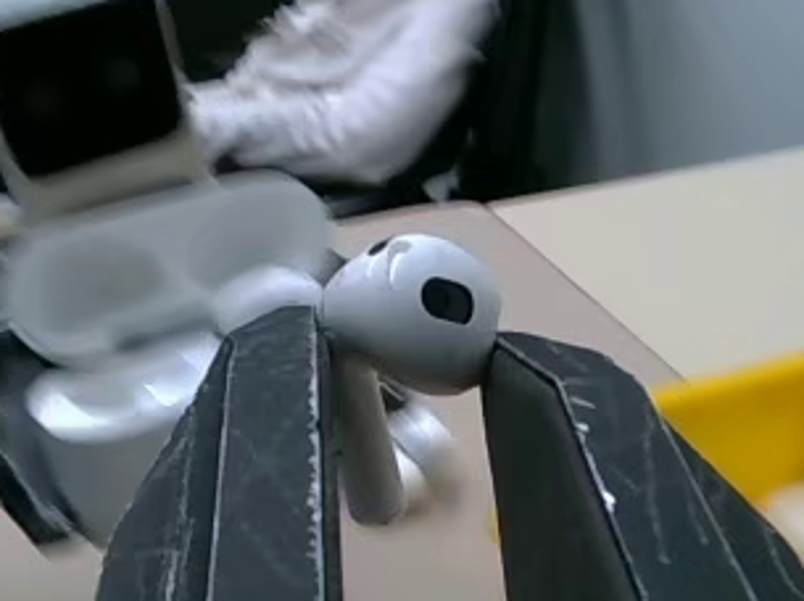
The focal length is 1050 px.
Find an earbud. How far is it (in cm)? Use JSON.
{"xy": [412, 304], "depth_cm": 9.7}
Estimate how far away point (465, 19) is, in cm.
121.3
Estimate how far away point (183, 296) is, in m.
0.183
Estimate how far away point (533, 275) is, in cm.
65.4
